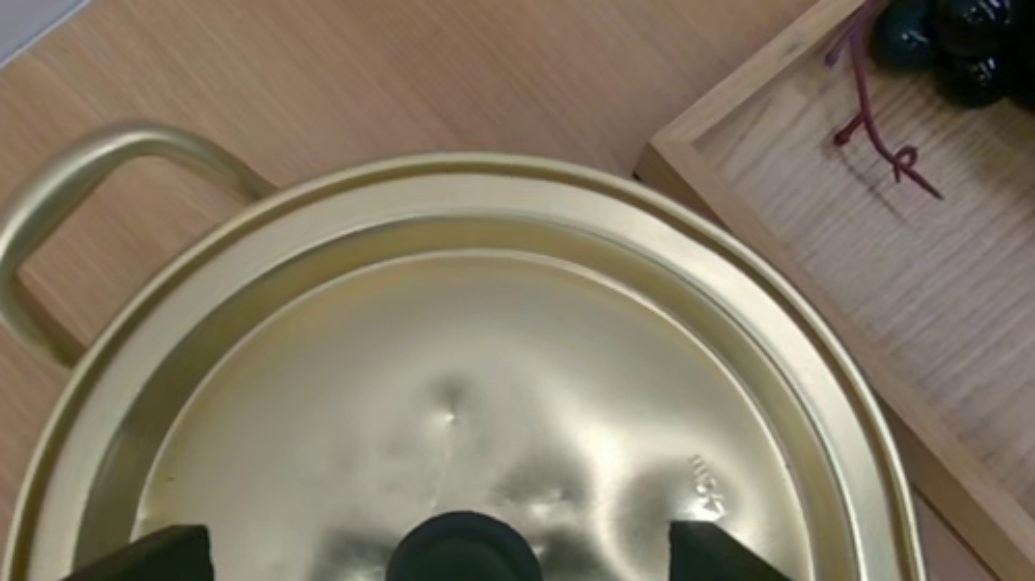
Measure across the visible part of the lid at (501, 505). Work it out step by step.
True span ≈ 16.6 cm
Opposite edges: (19, 505), (909, 505)
Span in pixels = 909 − 19 = 890 px
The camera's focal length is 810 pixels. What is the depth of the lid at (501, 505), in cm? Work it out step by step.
Depth = focal length × true span / span in pixels = 810 × 16.6 / 890 = 15.1 cm
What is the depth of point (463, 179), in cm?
15.7
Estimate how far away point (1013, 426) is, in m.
0.218
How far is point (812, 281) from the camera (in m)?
0.220
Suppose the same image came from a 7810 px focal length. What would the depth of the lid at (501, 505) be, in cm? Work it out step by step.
Depth = focal length × true span / span in pixels = 7810 × 16.6 / 890 = 145.7 cm
